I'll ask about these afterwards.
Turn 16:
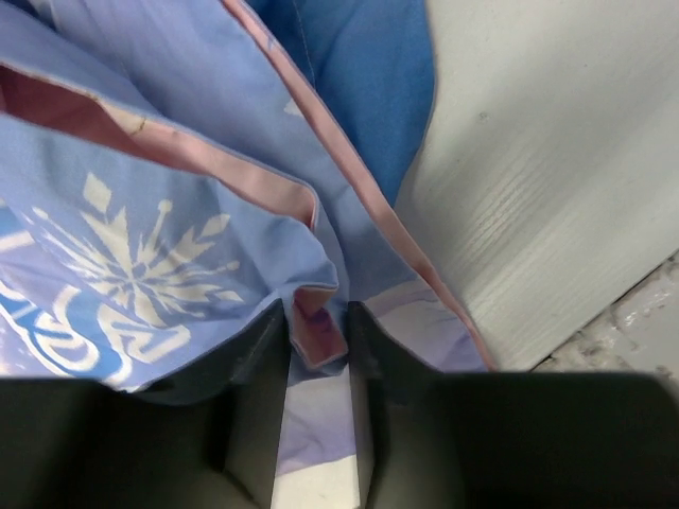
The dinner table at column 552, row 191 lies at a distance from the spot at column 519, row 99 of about 3.8 cm.
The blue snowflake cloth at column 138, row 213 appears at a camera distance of 11.8 cm.
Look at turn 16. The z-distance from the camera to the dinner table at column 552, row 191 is 16.3 cm.
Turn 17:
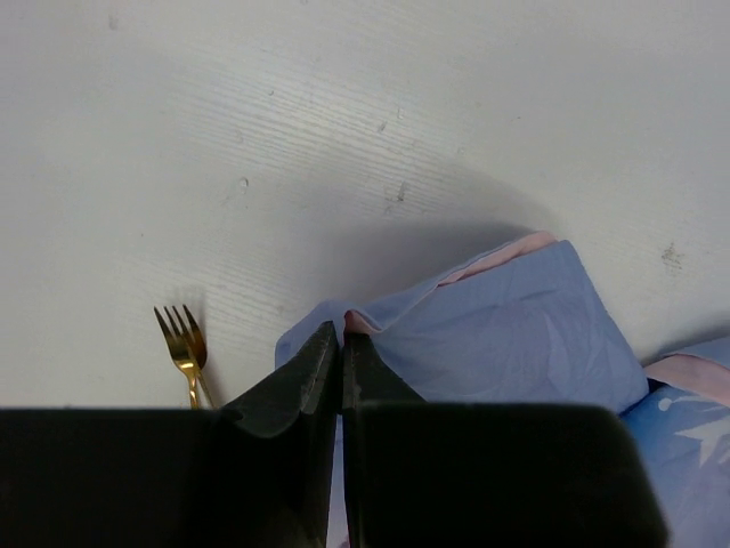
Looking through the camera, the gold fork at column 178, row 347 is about 29.0 cm away.
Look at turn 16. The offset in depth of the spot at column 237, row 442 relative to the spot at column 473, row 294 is -11.1 cm.
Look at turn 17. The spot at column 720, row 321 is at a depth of 31.1 cm.
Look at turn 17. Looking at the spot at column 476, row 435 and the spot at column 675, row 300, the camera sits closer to the spot at column 476, row 435.
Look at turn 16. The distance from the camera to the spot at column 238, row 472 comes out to 7.2 cm.
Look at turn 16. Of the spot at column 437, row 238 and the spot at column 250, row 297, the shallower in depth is the spot at column 250, row 297.
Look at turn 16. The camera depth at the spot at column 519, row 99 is 15.6 cm.
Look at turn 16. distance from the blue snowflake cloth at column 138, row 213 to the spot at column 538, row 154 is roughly 14.4 cm
